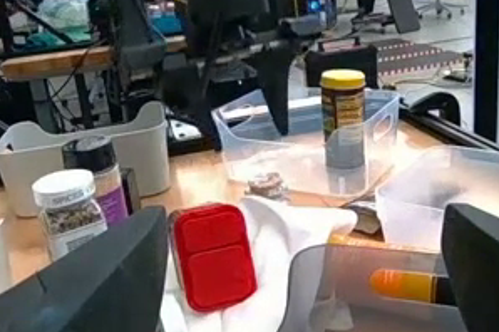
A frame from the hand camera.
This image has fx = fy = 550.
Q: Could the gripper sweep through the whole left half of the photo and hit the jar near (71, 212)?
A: yes
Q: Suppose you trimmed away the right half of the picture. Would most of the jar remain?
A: yes
